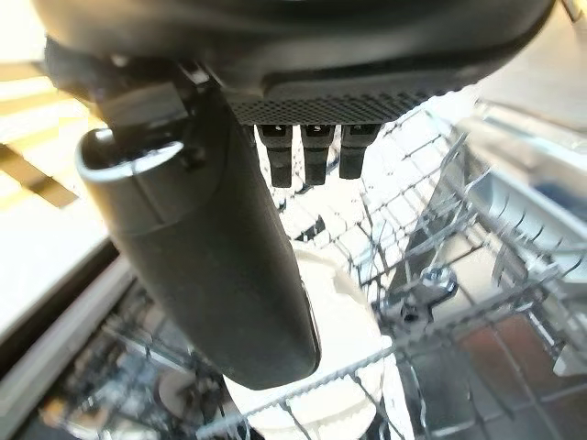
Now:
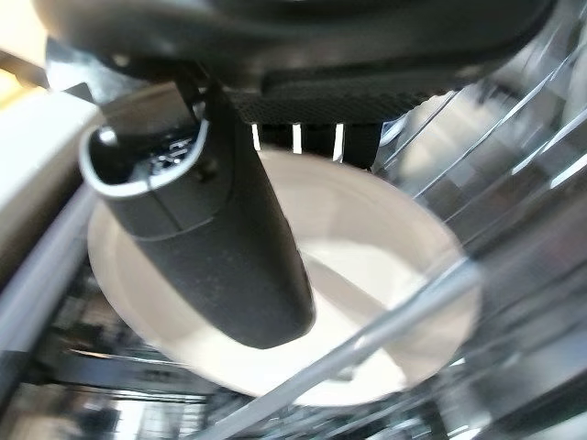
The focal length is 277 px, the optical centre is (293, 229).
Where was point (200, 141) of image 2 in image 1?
moved
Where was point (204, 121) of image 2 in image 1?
moved
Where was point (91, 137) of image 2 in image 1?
on the gripper
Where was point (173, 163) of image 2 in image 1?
moved
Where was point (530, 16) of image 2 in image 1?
on the gripper
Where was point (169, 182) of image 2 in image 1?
moved
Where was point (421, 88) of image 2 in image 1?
on the gripper
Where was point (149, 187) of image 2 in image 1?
moved
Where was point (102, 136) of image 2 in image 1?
on the gripper
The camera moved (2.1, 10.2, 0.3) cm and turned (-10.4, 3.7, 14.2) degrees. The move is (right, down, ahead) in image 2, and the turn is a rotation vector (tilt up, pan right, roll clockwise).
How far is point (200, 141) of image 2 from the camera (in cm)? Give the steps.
Match in image 1: it moved, so can't triangulate
Estimated depth ≈ 5.5 cm
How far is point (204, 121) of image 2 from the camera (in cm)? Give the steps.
Match in image 1: it moved, so can't triangulate
Estimated depth ≈ 5.5 cm
